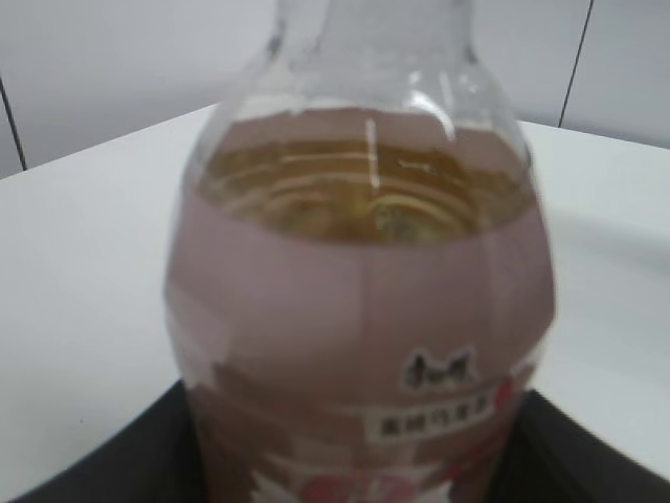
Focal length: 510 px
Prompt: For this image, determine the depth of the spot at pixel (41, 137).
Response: approximately 17.1 inches

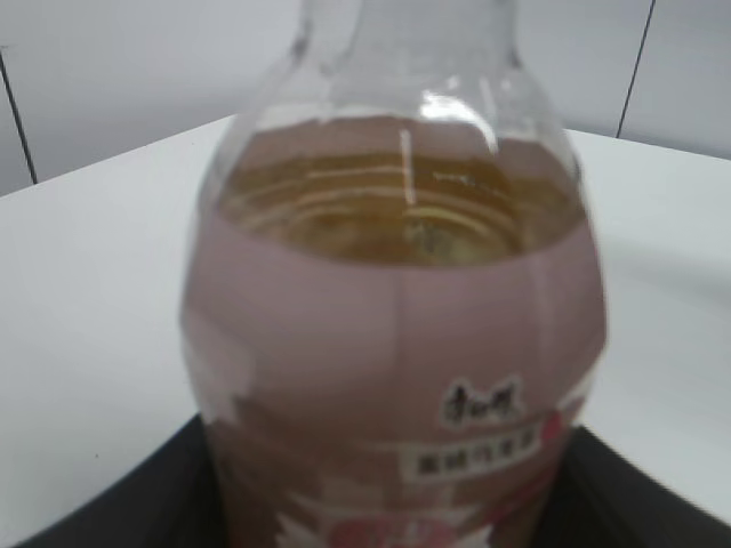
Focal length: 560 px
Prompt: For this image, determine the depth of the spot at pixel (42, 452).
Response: approximately 6.8 inches

